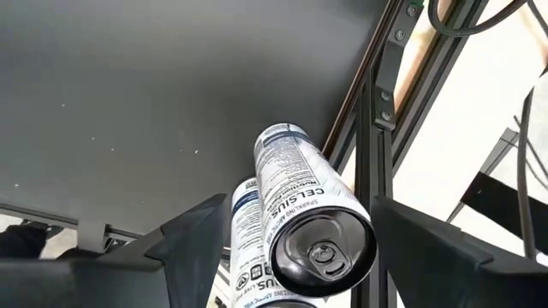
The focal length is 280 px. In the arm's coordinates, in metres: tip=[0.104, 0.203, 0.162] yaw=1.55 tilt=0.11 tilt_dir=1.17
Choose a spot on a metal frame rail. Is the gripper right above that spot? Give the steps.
Metal frame rail: at (373, 120)
Spot straight below the gripper: (267, 106)
Error right in the picture ≈ 0.079 m
Error up in the picture ≈ 0.000 m
Picture right, in the arm's axes = (cos(yaw), sin(yaw)) = (cos(1.55), sin(1.55)) = (0.021, 1.000)
Picture up, in the arm's axes = (-sin(yaw), cos(yaw)) = (-1.000, 0.021)
Move = error right × picture right + error up × picture up = 0.079 × (0.021, 1.000) + 0.000 × (-1.000, 0.021) = (0.002, 0.079) m
Target = tip + move = (0.104, 0.203) + (0.002, 0.079) = (0.106, 0.282) m
Distance to move = √(0.002² + 0.079²) = 0.079 m
Lined up (within 0.02 m)? 0.079 ≥ 0.02, so no
